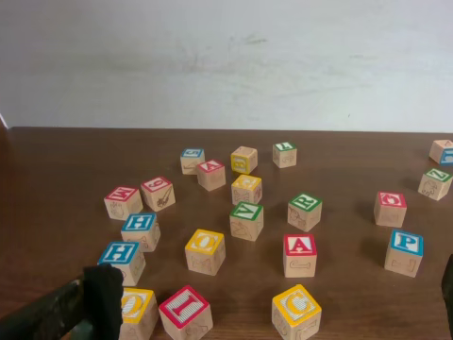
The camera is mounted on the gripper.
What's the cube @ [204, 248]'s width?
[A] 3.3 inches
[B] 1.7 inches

[B] 1.7 inches

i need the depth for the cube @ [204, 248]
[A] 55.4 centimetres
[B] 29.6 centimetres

[B] 29.6 centimetres

